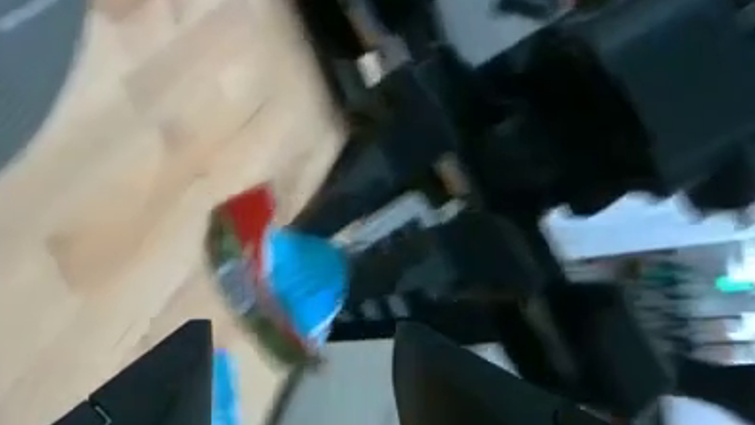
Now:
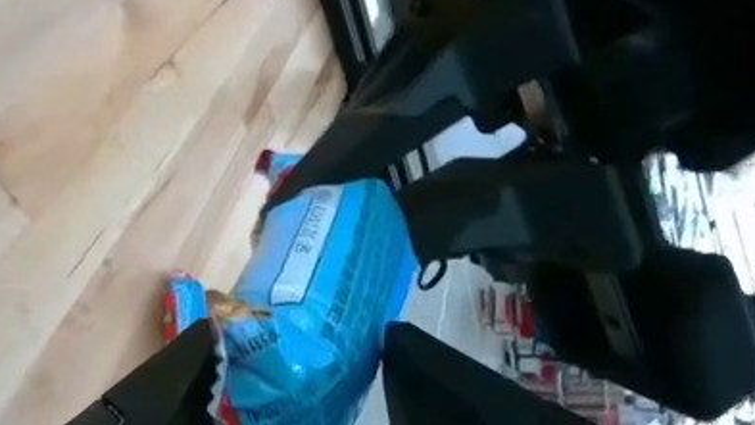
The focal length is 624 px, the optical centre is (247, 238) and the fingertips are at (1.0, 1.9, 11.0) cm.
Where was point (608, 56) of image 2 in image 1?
[483, 140]
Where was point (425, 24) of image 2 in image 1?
[362, 130]
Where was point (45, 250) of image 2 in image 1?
[97, 325]
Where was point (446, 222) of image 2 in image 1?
[388, 270]
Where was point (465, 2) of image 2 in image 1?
[382, 113]
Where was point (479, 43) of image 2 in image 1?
[392, 140]
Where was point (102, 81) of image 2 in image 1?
[145, 190]
